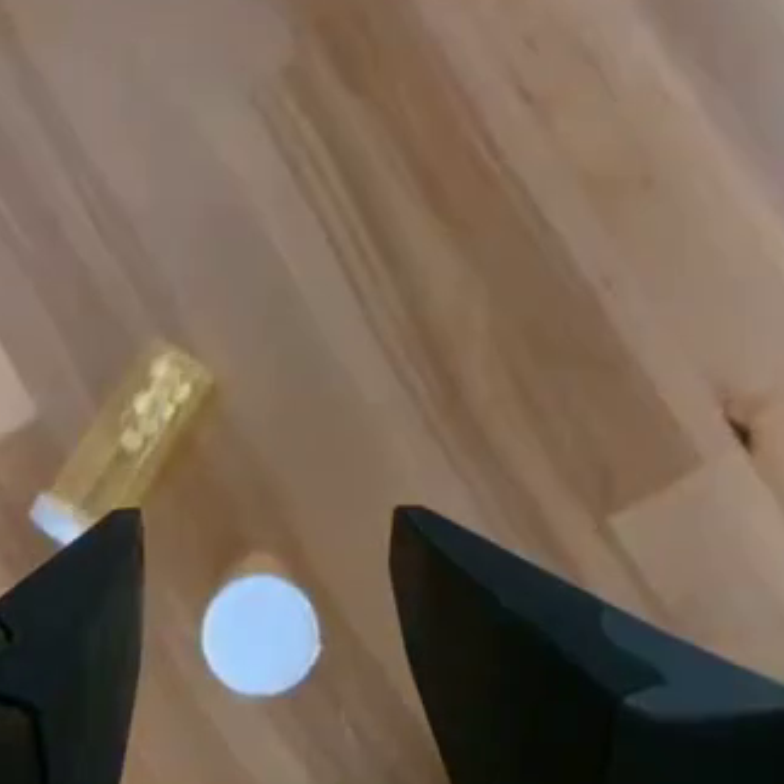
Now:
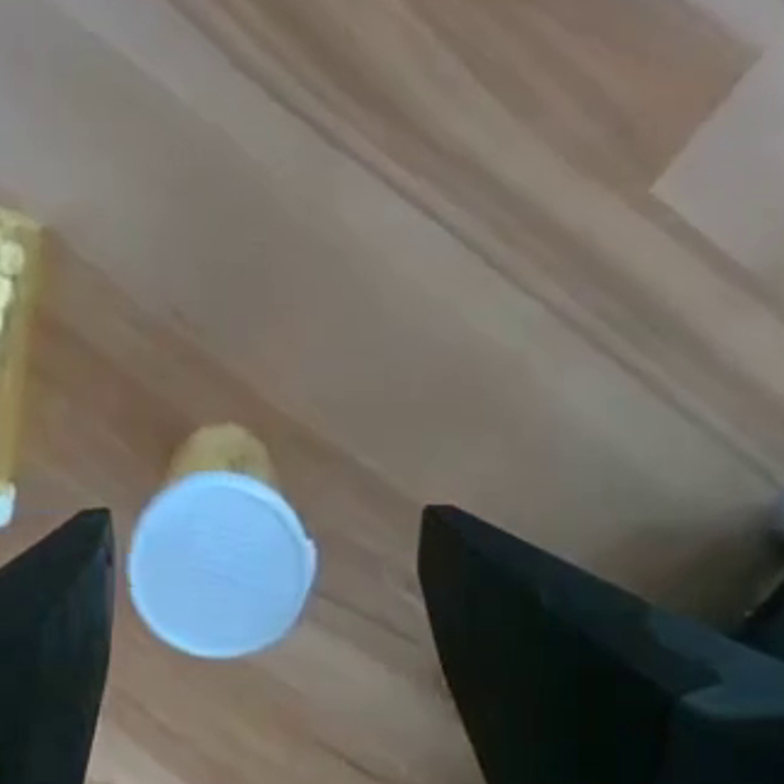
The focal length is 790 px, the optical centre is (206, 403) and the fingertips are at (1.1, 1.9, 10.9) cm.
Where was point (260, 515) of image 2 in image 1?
[292, 604]
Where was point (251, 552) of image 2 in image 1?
[281, 626]
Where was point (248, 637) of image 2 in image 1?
[266, 680]
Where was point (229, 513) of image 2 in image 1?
[273, 599]
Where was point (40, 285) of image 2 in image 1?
[191, 416]
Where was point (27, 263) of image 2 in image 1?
[190, 400]
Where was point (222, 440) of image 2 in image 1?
[269, 564]
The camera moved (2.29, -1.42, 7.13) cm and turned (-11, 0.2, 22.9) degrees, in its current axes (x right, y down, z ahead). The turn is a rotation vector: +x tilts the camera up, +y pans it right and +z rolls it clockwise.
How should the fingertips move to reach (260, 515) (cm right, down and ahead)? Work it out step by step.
Match in image 1: (292, 604)
Lens distortion: small
Without the rotation = (292, 604) rotated by (11, -0.2, -22.9) degrees = (327, 405)
Shift in y = 405 - 515 = -110 px
Pixels from centre = 405 - 403 = 2 px
Depth = (focal length * move down - pixels from centre * move ahead) / shift = (790 * (-1.42) - 2 * 7.13) / (-110) = (-1121.8 - 14.26) / (-110) = -1136.06 / (-110) = 10.3 cm
Right of the camera = (x - centre x) * depth / focal length = (260 - 206) * 10.3 / 790 = 0.7 cm
Down from the camera = (y - centre y) * depth / focal length = (515 - 403) * 10.3 / 790 = 1.5 cm
Offset = (right, down, depth) - fingertips = (0.7, 1.5, 10.3) - (1.1, 1.9, 10.9) = (-0.4, -0.4, -0.6) cm
If I closed now, would that point be between the fingertips? yes
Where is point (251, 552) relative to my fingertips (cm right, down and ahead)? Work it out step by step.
Match in image 1: (281, 626)
Lens distortion: small
Without the rotation = (281, 626) rotated by (11, -0.2, -22.9) degrees = (325, 428)
Shift in y = 428 - 552 = -124 px
Pixels from centre = 428 - 403 = 25 px
Depth = (focal length * move down - pixels from centre * move ahead) / shift = (790 * (-1.42) - 25 * 7.13) / (-124) = (-1121.8 - 178.25) / (-124) = -1300.05 / (-124) = 10.5 cm
Right of the camera = (x - centre x) * depth / focal length = (251 - 206) * 10.5 / 790 = 0.6 cm
Down from the camera = (y - centre y) * depth / focal length = (552 - 403) * 10.5 / 790 = 2.0 cm
Offset = (right, down, depth) - fingertips = (0.6, 2.0, 10.5) - (1.1, 1.9, 10.9) = (-0.5, 0.1, -0.4) cm
If I closed now, would that point be between the fingertips? yes
